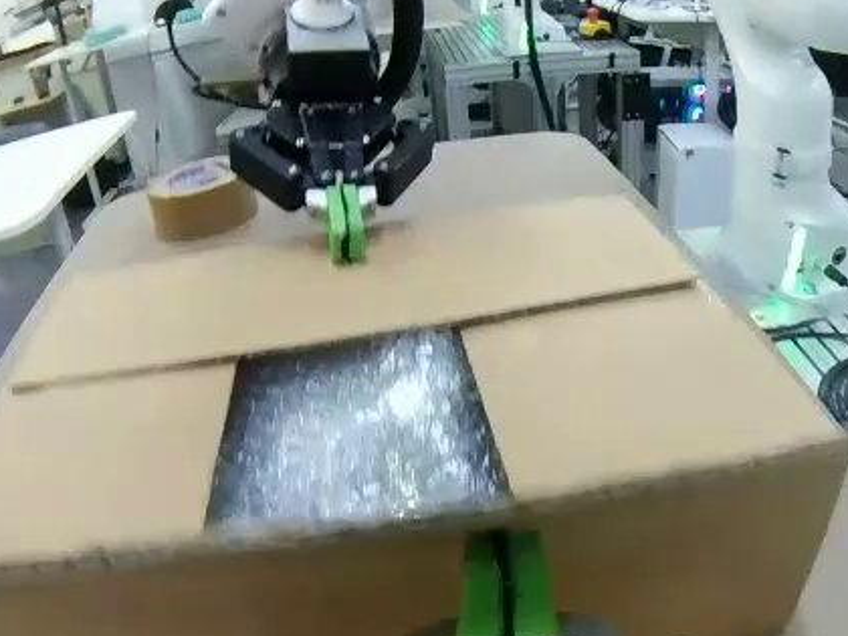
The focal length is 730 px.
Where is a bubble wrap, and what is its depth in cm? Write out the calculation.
Position in the image: (362, 425)
Edges: (221, 450), (482, 411)
Size in pixels = √((482 - 221)² + (450 - 411)²) = 264 px
Actual size ≈ 10.2 cm
Distance = focal length · actual size / size in pixels = 730 · 10.2 / 264 = 28.2 cm
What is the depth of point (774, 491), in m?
0.232
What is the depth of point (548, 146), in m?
0.825
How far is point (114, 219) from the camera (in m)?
0.790
